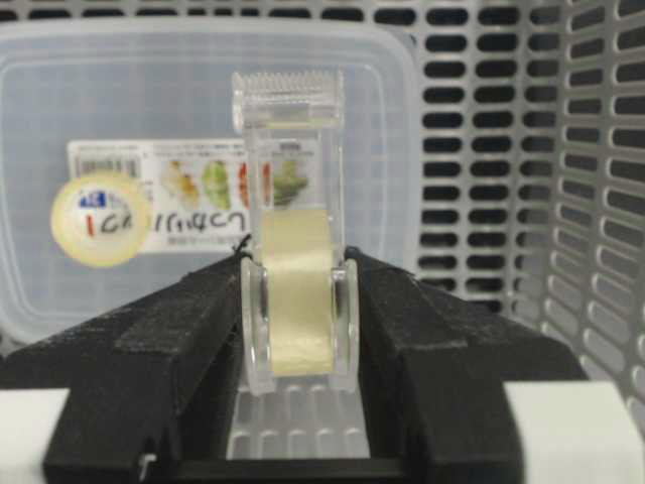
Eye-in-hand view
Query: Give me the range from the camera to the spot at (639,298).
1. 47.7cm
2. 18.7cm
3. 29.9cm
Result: 3
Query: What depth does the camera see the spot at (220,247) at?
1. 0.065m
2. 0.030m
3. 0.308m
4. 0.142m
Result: 3
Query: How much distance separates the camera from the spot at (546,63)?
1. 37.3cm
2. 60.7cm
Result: 1
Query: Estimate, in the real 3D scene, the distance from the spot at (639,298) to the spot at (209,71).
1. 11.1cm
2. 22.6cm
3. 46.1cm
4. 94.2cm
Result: 2
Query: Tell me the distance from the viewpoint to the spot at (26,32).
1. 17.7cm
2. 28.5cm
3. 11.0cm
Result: 2
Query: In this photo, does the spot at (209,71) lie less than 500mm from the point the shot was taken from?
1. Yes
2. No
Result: 1
